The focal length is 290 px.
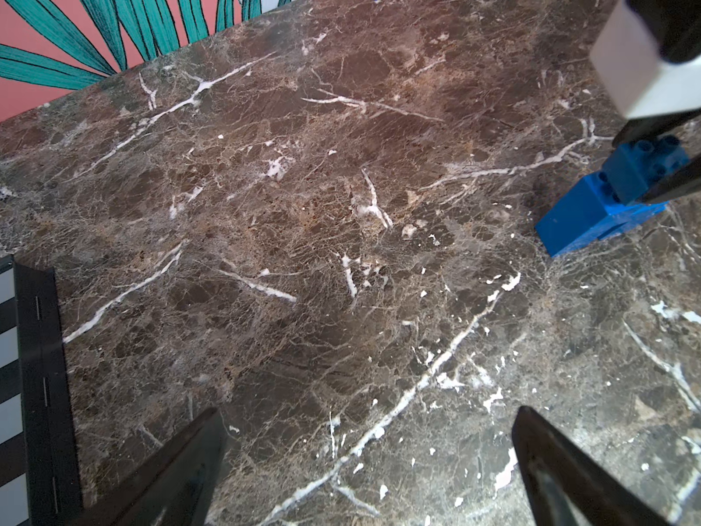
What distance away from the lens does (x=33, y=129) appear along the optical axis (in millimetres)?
396

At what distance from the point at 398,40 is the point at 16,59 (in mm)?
482

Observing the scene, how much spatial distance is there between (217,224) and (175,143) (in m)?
0.124

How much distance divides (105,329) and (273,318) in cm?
16.2

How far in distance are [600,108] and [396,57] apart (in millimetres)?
236

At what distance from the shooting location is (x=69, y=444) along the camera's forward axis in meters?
0.259

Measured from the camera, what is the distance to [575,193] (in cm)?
21.0

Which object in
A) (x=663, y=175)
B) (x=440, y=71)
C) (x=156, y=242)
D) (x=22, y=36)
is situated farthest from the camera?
(x=22, y=36)

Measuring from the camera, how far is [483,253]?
269 millimetres

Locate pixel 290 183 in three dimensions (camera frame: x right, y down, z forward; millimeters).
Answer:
(-64, -81, 319)

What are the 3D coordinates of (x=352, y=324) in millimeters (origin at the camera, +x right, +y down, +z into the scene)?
(2, 51, 264)

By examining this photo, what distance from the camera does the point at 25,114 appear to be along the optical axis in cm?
40.9

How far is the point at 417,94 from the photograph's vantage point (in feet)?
1.105

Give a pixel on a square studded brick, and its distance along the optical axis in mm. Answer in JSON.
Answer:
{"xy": [635, 171], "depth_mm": 161}

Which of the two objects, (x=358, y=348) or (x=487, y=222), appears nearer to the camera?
(x=358, y=348)

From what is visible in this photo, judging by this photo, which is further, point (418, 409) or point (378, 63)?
point (378, 63)

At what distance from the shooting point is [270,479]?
0.235 m

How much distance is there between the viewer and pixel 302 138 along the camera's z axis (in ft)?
1.103
